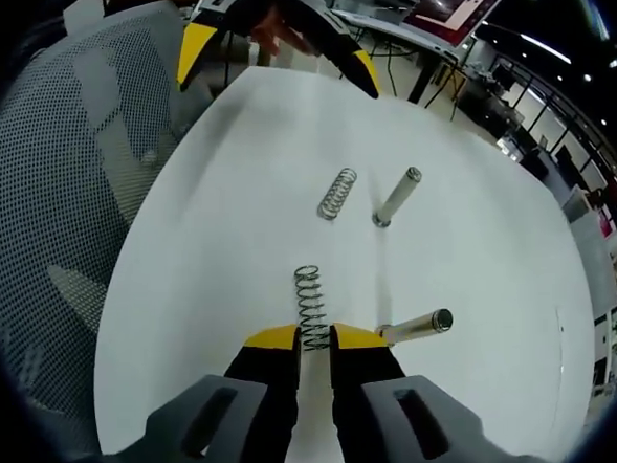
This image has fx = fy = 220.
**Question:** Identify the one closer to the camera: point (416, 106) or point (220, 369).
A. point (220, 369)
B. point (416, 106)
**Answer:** A. point (220, 369)

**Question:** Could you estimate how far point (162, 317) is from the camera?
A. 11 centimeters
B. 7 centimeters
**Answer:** A. 11 centimeters

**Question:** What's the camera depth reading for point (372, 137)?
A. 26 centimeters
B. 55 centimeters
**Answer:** A. 26 centimeters

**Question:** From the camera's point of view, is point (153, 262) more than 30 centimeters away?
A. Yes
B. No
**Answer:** B. No

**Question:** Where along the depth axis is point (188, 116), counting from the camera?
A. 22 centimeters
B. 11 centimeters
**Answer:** A. 22 centimeters

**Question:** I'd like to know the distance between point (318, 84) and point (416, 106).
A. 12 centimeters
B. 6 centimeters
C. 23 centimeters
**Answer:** C. 23 centimeters

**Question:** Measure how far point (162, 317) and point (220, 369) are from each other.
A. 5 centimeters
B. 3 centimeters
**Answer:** A. 5 centimeters

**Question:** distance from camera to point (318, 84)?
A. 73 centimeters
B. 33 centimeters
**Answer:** B. 33 centimeters

